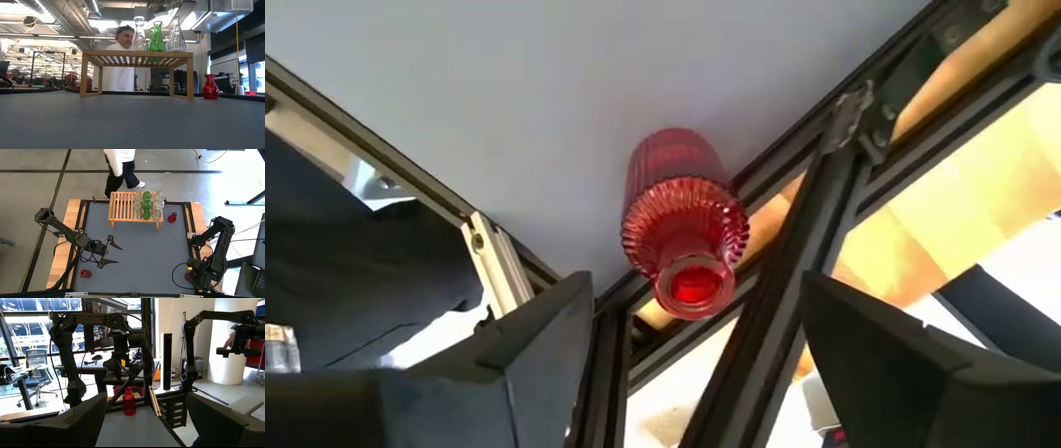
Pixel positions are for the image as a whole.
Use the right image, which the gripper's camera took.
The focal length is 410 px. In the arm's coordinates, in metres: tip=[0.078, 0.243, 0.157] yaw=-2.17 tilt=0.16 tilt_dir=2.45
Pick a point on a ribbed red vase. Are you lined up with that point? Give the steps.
Ribbed red vase: pixel (681, 231)
Where the gripper would land: (688, 168)
Error right in the picture ≈ -0.003 m
Error up in the picture ≈ -0.018 m
Picture right, in the arm's axes = (cos(yaw), sin(yaw)) = (cos(-2.17), sin(-2.17)) = (-0.564, -0.826)
Picture up, in the arm's axes = (-sin(yaw), cos(yaw)) = (0.826, -0.564)
Move = error right × picture right + error up × picture up = -0.003 × (-0.564, -0.826) + (-0.018) × (0.826, -0.564) = (-0.013, 0.013) m
Goal = tip + move = (0.078, 0.243) + (-0.013, 0.013) = (0.065, 0.256) m
Distance to move = √((-0.013)² + 0.013²) = 0.018 m
Lined up (within 0.02 m)? 0.018 < 0.02, so yes
